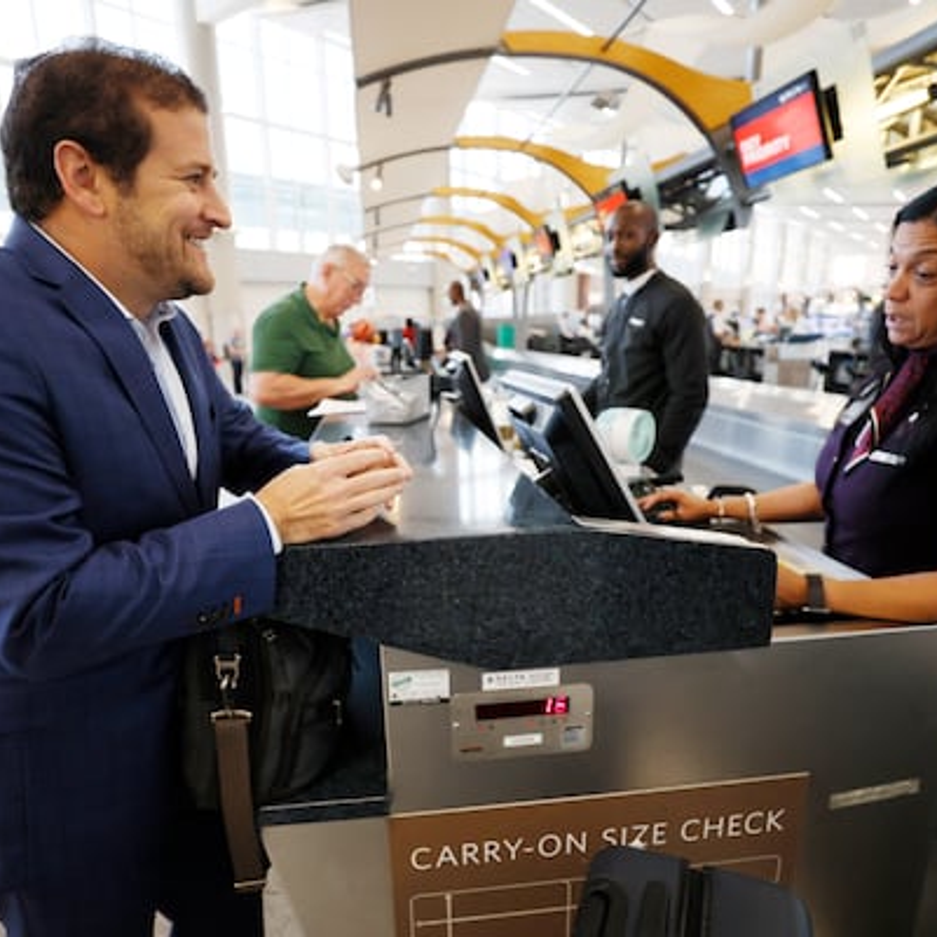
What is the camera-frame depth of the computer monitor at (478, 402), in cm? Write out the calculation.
Opposite edges: (458, 353), (490, 441)
Physical size parallel to the image plane ≈ 25.9 cm
Size in pixels = √((490 - 458)² + (441 - 353)²) = 94 px
Focal length ≈ 630 px
Distance from the camera = focal length × physical size / size in pixels = 630 × 25.9 / 94 = 173.6 cm
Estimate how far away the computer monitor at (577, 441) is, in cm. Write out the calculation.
Opposite edges: (521, 374), (600, 520)
Physical size parallel to the image plane ≈ 24.8 cm
Size in pixels = √((600 - 521)² + (520 - 374)²) = 166 px
Distance from the camera = focal length × physical size / size in pixels = 630 × 24.8 / 166 = 94.1 cm
